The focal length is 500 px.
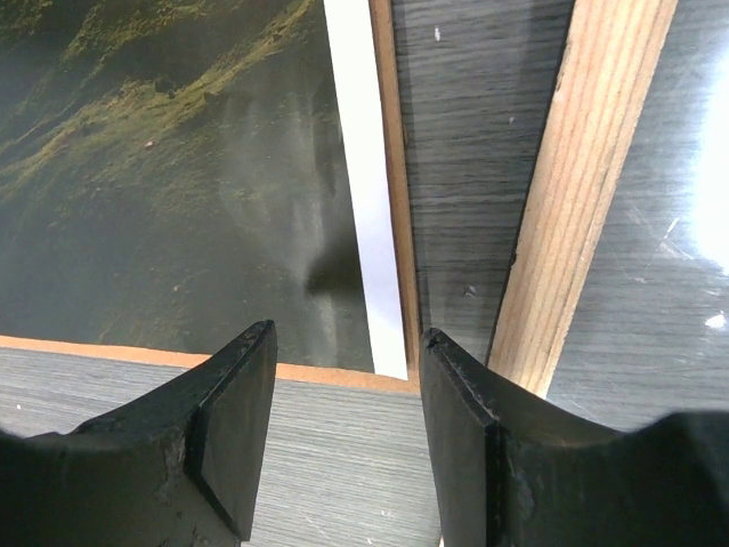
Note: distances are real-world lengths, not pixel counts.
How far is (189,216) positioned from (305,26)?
0.073 metres

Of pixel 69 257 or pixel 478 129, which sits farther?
pixel 69 257

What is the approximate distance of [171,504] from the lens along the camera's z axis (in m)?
0.065

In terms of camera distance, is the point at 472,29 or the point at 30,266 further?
the point at 30,266

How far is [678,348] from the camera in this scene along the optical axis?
136 mm

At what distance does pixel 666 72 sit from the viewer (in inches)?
4.34

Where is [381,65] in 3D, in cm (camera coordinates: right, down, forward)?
(0.4, -5.4, 12.8)

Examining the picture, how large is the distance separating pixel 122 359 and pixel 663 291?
0.675 feet

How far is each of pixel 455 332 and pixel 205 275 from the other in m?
0.089

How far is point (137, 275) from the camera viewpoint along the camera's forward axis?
0.187 meters

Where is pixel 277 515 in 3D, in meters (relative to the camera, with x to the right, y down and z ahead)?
(-0.041, 0.114, 0.230)

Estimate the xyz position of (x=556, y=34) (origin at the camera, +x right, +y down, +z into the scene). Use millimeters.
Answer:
(44, -55, 114)

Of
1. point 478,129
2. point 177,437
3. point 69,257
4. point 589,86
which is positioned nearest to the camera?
point 177,437

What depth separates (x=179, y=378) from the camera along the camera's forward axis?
10.0 cm

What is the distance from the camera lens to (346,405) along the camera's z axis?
0.185 m

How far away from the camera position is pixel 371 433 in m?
0.187

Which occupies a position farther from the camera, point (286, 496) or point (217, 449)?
point (286, 496)

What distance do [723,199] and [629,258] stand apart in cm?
2.4

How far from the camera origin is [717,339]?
0.131 metres

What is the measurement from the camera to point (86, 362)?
22.5 cm

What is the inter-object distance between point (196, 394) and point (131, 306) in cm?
12.3

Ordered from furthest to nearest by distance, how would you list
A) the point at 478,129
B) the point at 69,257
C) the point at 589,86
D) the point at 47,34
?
the point at 69,257
the point at 47,34
the point at 478,129
the point at 589,86

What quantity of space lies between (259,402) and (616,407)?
106 mm
